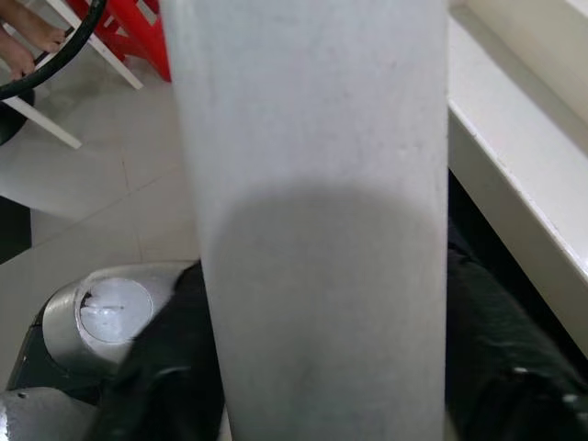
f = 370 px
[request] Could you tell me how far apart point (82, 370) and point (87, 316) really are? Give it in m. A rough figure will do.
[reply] ~0.04 meters
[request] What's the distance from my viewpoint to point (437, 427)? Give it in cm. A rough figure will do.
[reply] ~6 centimeters
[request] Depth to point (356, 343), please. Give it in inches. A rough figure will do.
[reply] ~2 inches
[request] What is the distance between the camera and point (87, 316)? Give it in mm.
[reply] ~283 millimeters
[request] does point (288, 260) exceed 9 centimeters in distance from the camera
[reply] Nope
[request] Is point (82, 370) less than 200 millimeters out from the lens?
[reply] Nope
